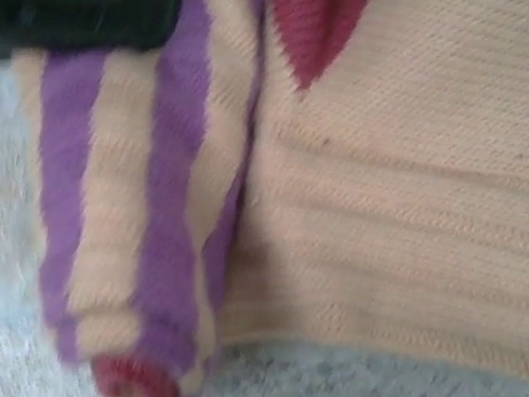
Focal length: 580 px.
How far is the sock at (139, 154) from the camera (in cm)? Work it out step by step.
True size ≈ 3.9 cm
Opposite edges: (32, 146), (245, 163)
Size in pixels = sqrt((245 - 32)^2 + (163 - 146)^2) = 214 px
Distance = focal length * true size / size in pixels = 580 * 3.9 / 214 = 10.6 cm
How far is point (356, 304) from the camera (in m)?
0.11
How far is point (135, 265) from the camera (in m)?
0.09
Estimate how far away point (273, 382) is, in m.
0.12
